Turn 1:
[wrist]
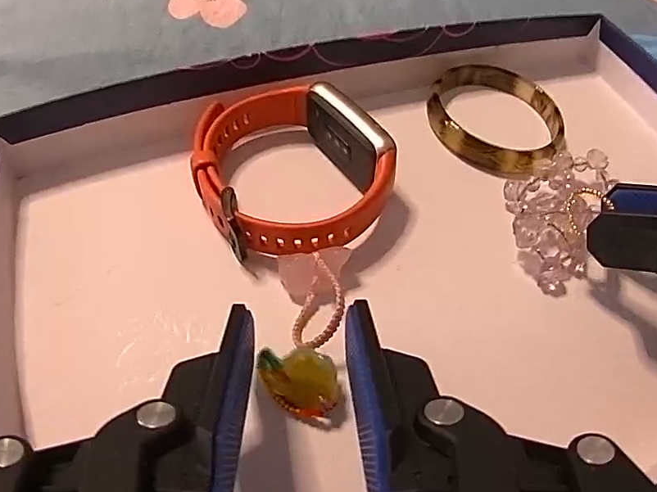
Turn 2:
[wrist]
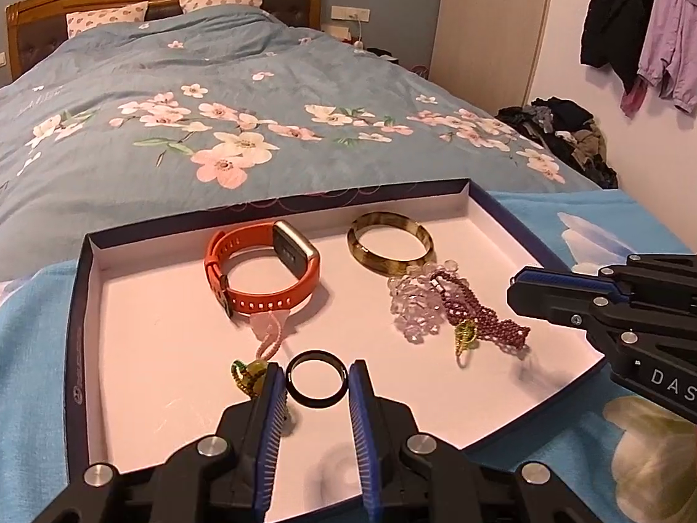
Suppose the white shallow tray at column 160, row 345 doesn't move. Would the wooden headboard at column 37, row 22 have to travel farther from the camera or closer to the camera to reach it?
Closer.
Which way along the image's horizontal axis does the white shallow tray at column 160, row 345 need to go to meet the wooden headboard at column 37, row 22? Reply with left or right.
Left.
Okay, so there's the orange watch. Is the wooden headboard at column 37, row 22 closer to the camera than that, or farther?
Farther.
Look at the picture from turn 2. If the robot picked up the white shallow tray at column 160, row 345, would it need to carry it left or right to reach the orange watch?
Right.
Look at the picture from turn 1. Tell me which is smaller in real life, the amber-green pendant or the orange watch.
The amber-green pendant.
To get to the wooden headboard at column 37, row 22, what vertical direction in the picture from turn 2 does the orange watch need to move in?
Up.
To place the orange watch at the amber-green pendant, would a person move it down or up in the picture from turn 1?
Down.
